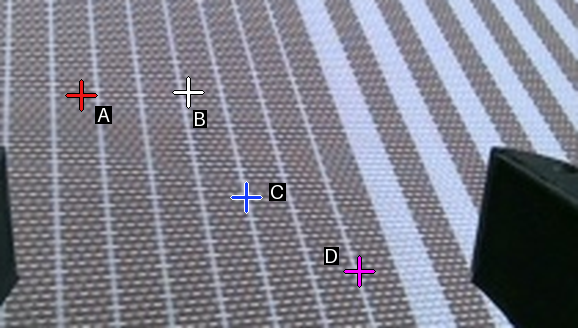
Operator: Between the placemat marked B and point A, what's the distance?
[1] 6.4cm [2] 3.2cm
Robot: [2]
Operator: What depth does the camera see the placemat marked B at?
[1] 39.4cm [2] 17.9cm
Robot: [2]
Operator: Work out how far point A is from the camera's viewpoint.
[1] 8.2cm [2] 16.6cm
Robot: [2]
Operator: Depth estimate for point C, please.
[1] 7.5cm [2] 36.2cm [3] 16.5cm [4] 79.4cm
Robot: [3]
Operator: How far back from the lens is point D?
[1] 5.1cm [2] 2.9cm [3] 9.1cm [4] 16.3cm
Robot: [4]
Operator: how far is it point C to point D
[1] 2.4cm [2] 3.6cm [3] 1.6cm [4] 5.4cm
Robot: [2]
